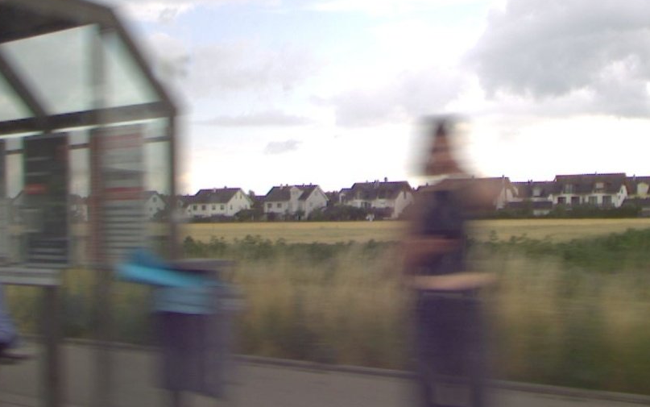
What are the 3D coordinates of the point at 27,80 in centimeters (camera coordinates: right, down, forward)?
(-199, -79, 545)

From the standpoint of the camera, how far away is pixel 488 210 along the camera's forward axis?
323cm

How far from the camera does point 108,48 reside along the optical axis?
14.7 ft

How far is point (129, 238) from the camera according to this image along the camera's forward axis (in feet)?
16.6

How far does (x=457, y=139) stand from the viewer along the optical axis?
3.27 m

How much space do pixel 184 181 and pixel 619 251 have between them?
3179 centimetres

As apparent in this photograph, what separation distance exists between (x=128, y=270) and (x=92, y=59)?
1.18 metres

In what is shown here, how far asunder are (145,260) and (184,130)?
96 centimetres

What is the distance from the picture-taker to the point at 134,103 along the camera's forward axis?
512cm

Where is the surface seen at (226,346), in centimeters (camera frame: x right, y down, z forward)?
(-53, 74, 428)

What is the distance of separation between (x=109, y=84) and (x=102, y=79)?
188 millimetres

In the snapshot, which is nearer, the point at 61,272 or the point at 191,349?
the point at 191,349

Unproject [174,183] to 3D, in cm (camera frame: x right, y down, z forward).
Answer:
(-91, -11, 486)

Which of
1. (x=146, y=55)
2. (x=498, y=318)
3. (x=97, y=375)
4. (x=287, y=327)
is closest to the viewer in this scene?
(x=498, y=318)

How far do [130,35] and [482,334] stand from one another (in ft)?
8.82

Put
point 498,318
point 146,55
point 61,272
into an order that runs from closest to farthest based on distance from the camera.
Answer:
point 498,318 → point 146,55 → point 61,272

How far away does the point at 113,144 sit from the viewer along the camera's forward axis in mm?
5097

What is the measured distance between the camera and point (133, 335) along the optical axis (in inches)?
372

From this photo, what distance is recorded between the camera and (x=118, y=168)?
5074 mm

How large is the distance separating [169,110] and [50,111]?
115 cm

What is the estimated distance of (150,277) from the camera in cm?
428

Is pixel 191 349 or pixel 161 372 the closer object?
pixel 191 349

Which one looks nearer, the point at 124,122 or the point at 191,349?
the point at 191,349
